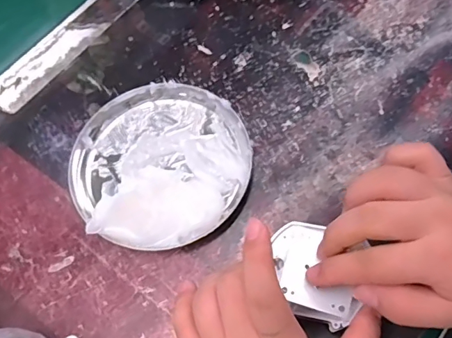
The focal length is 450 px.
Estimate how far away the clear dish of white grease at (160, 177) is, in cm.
32.2
